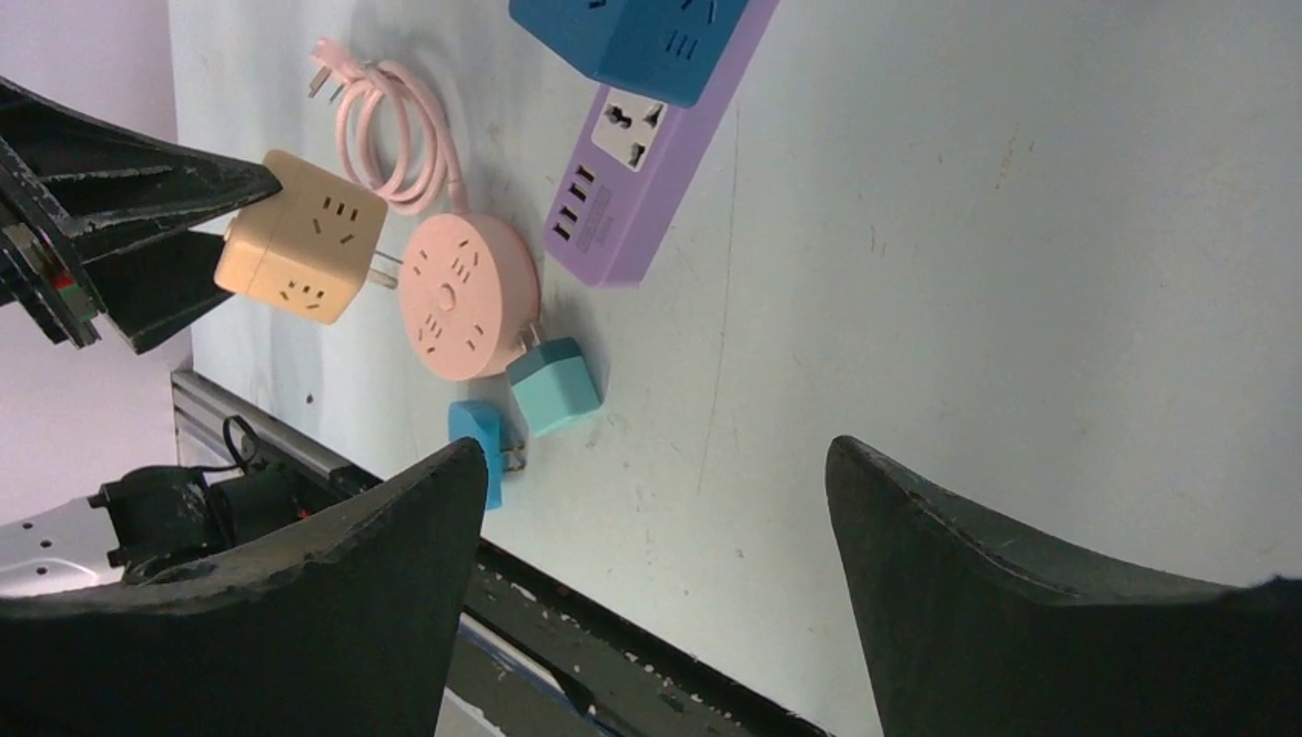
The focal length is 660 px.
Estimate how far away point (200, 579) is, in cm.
7.5
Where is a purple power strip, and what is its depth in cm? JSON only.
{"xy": [616, 203], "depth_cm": 31.0}
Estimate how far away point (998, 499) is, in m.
0.255
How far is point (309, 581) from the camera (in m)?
0.077
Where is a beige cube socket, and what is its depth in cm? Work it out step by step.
Position in the image: (304, 234)
Opposite edges: (273, 305), (333, 175)
Size in the image = √((333 - 273)² + (305 - 175)²) = 143 px
Physical size ≈ 6.8 cm
Distance from the camera = focal length × physical size / size in the image = 660 × 6.8 / 143 = 31.4 cm
